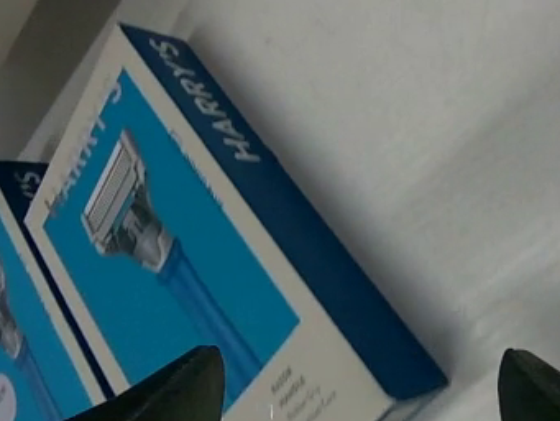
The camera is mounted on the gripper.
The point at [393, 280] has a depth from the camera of 22.0 cm.
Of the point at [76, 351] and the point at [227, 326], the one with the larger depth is the point at [76, 351].
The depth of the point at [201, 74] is 27.7 cm.
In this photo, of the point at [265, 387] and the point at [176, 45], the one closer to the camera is the point at [265, 387].
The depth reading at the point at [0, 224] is 34.2 cm.
